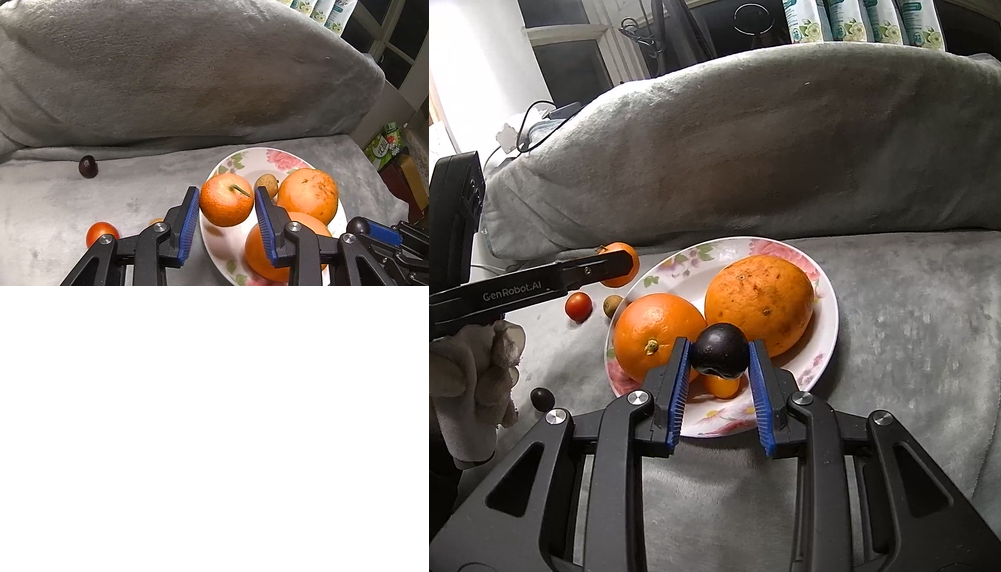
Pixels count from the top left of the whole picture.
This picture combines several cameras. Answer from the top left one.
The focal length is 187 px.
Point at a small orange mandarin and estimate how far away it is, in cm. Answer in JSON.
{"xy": [226, 203], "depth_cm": 10.6}
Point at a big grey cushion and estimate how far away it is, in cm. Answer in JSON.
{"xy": [170, 64], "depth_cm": 13.9}
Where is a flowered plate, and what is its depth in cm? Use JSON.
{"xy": [223, 254], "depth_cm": 13.5}
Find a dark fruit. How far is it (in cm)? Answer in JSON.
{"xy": [88, 166], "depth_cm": 15.7}
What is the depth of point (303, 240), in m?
0.067
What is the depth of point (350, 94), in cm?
28.9
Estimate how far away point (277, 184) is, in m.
0.225
